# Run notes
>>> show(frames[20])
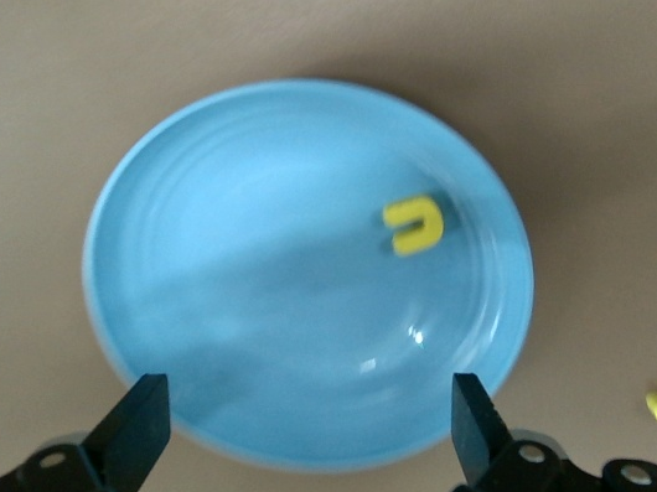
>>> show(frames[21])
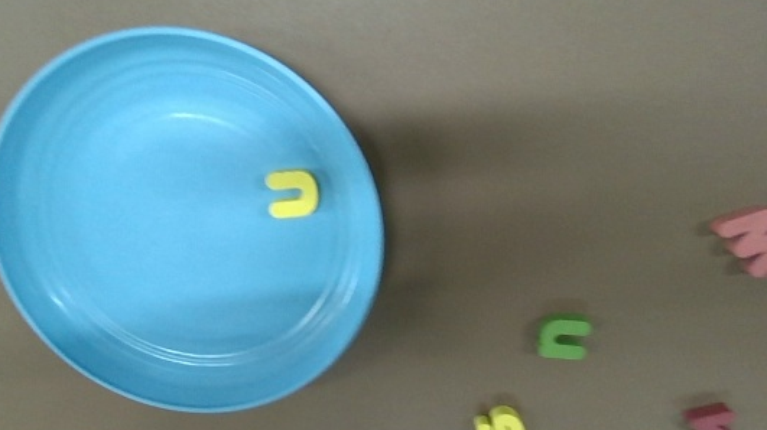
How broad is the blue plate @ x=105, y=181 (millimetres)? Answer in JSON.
{"value_mm": 195}

